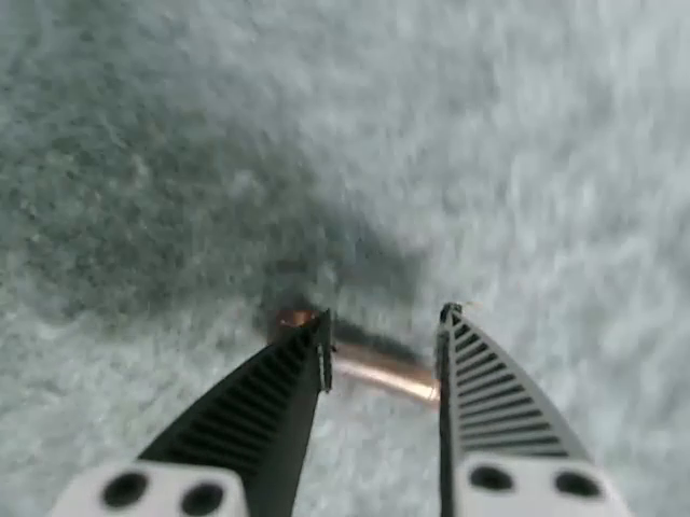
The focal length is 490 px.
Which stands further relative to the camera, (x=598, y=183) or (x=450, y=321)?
(x=598, y=183)

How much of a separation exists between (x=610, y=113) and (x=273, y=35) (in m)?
0.097

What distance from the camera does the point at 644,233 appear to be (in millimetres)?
143

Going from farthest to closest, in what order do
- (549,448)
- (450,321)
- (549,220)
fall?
(549,220), (450,321), (549,448)

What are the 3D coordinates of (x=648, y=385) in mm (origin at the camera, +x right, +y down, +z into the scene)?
(91, 38, 146)

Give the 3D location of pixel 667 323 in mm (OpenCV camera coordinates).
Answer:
(96, 19, 145)

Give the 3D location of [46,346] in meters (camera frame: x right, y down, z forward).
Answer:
(-0.079, 0.023, 0.129)

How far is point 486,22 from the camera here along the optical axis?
134mm

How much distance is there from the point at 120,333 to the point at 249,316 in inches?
1.36

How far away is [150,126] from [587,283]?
13.0cm

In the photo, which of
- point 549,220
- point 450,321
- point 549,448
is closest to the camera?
point 549,448

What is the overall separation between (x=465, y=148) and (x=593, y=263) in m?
0.051

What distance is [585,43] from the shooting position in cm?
13.7

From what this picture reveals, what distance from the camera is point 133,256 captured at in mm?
130

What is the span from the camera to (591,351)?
144mm

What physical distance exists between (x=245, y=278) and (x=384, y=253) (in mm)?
39

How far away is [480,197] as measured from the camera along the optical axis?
0.138 m

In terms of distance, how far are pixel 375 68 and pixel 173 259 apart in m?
0.075

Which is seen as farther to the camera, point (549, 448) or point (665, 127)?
point (665, 127)

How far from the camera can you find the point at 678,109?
14.1 cm

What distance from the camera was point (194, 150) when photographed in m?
0.130

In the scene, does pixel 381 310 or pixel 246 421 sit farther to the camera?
pixel 381 310

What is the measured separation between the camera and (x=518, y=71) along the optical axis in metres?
0.136
